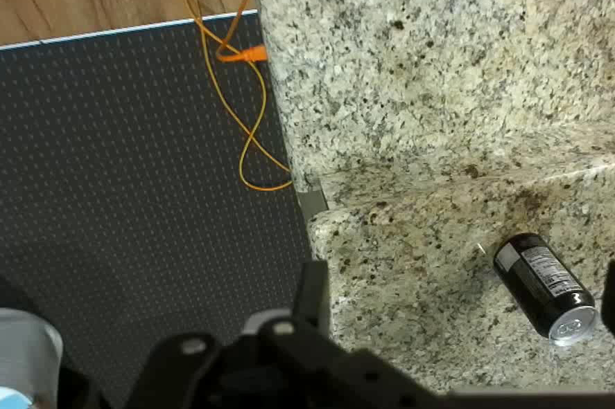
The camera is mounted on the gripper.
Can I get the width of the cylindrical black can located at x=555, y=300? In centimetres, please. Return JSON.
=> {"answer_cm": 6.2}
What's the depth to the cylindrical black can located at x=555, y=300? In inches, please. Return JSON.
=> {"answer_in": 19.5}
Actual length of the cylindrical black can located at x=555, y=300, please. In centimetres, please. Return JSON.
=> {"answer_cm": 12.5}
